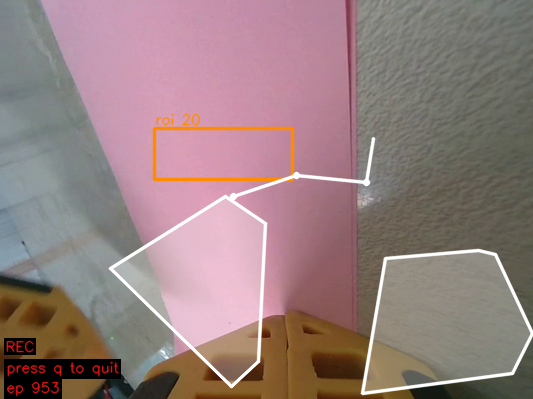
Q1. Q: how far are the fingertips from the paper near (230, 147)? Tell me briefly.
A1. The paper near (230, 147) is located 50 mm from the end effector's fingertips.

